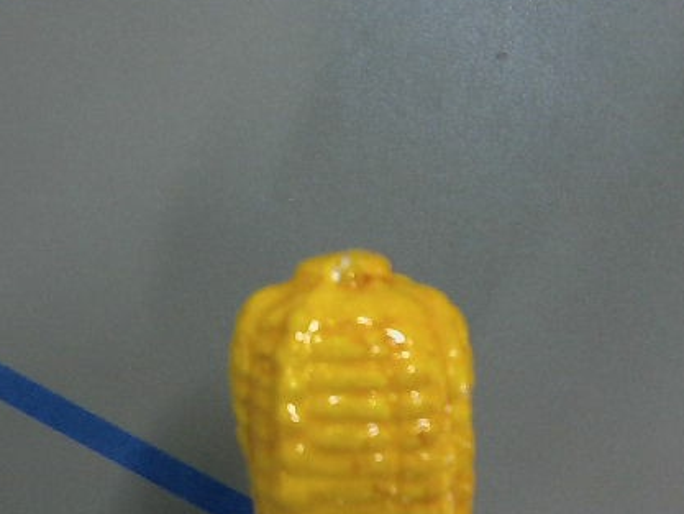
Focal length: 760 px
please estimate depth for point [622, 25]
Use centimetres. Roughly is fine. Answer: 25 cm
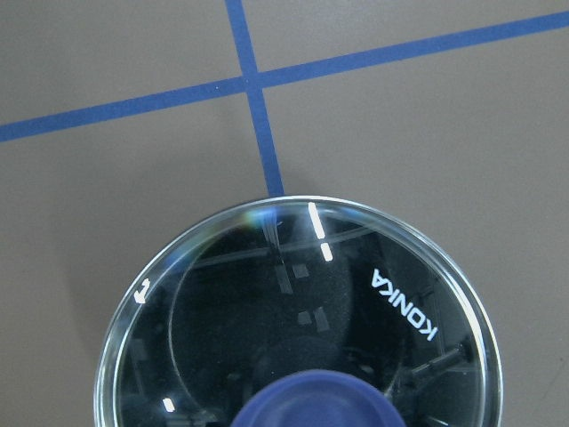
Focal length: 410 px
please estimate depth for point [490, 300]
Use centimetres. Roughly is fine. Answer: 27 cm
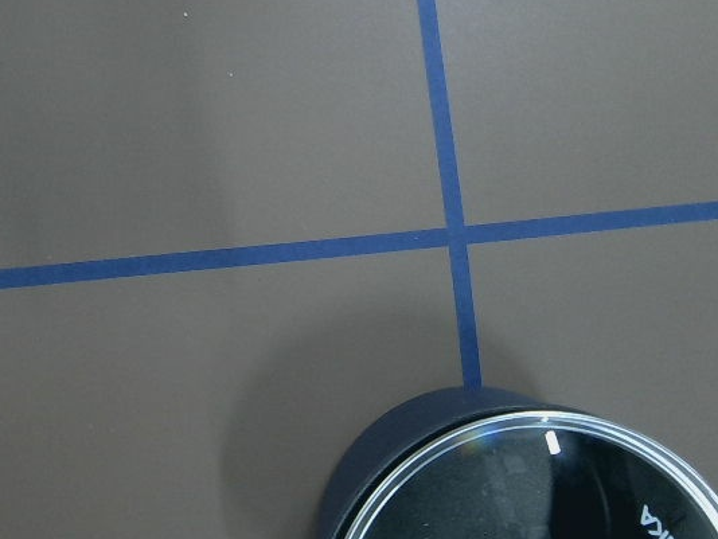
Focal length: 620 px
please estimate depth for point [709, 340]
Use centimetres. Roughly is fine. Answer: 35 cm
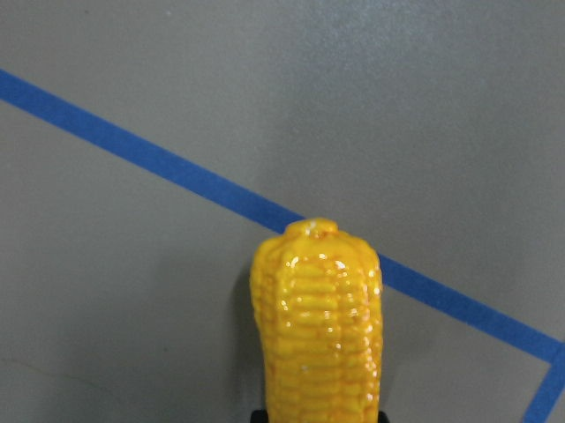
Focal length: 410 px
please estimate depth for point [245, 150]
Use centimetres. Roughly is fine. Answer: 15 cm
